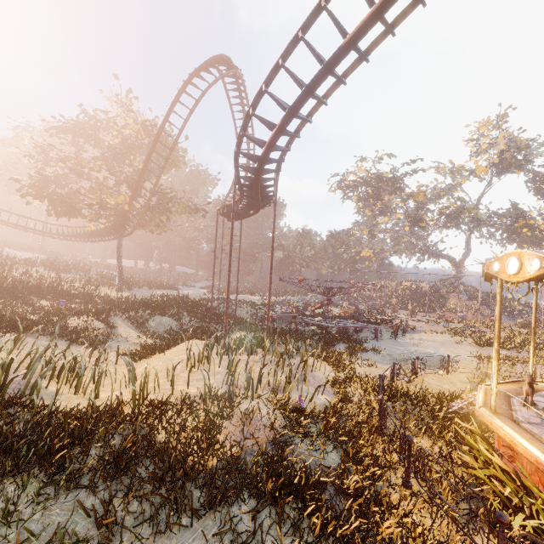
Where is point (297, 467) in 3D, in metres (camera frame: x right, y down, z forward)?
(0.54, 4.23, 5.87)

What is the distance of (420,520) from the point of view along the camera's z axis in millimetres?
5215

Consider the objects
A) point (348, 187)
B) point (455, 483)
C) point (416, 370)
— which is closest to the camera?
point (455, 483)

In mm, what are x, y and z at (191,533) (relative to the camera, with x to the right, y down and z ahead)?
(-1173, 3816, 3971)

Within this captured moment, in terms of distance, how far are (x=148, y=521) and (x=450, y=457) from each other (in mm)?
7634

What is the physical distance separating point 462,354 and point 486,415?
13.1 m

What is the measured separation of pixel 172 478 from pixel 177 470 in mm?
494

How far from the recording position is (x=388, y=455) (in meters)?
6.94

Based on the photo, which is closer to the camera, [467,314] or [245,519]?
[245,519]

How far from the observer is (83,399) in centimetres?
774

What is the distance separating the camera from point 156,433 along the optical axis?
6105mm

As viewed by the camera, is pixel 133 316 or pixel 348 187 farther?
pixel 348 187

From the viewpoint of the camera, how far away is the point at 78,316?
1482cm

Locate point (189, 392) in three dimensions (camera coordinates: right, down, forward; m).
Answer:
(-2.49, 3.64, 8.24)

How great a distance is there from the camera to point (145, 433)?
597 cm

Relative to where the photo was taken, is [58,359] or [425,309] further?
[425,309]

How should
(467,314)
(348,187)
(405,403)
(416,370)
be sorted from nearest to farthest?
(405,403)
(416,370)
(467,314)
(348,187)

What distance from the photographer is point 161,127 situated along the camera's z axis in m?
22.3

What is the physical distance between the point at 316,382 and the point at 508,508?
649 cm

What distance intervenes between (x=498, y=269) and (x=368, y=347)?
1288 centimetres

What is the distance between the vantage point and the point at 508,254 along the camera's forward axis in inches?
235

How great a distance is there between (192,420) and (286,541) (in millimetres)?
3409

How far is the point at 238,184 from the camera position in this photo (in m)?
14.8
